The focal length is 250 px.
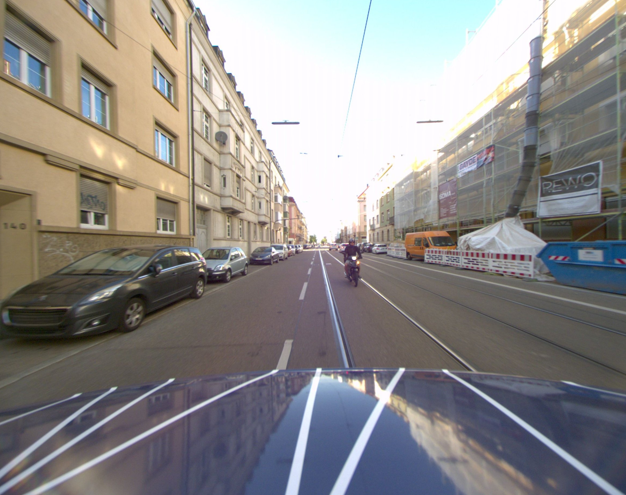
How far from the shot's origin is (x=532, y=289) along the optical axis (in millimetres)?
8122

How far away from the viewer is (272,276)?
43.0ft

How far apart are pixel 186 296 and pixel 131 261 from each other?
1.88 m

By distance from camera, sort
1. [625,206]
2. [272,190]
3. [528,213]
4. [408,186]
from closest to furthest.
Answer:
[625,206], [528,213], [408,186], [272,190]

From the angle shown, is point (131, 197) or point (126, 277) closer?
point (126, 277)

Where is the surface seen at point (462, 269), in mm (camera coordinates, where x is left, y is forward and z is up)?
(-8208, 13190, -1216)

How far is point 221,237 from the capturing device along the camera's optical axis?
62.0 feet

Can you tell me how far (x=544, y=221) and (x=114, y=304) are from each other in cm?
1620

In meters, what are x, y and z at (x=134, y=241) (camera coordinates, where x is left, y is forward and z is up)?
(7.14, 10.08, 0.24)

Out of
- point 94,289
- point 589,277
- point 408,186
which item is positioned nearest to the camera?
point 94,289

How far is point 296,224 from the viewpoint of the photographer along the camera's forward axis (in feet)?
261

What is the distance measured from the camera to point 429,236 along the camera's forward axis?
1804 centimetres

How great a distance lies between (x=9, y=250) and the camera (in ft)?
20.6

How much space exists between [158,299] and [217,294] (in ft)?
10.4

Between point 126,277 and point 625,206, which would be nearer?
point 126,277

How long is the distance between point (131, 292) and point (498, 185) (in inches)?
727

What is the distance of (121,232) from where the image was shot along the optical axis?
9459 mm

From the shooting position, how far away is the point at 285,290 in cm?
915

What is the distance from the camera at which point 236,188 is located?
2003 cm

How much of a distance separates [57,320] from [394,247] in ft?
85.7

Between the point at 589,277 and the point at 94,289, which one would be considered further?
the point at 589,277

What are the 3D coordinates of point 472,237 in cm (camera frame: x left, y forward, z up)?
(-861, 1298, 54)

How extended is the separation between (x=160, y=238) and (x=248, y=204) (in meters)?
15.4
